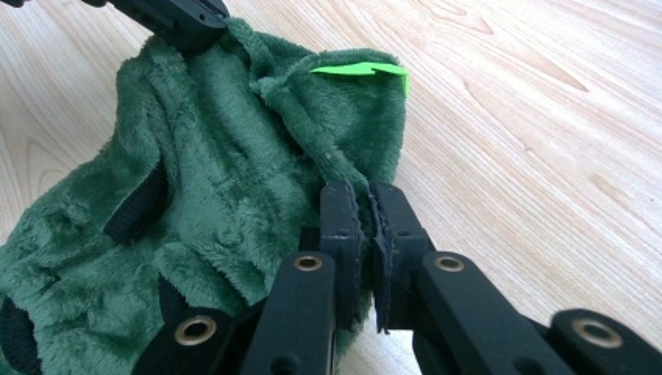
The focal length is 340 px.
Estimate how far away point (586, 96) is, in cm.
20.9
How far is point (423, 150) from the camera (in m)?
0.196
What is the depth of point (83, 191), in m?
0.129
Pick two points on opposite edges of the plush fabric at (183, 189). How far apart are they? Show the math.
Actual size ≈ 13.7 cm
Opposite edges: (35, 327), (332, 51)
Apparent size = √((332 − 35)² + (327 − 51)²) = 405 px
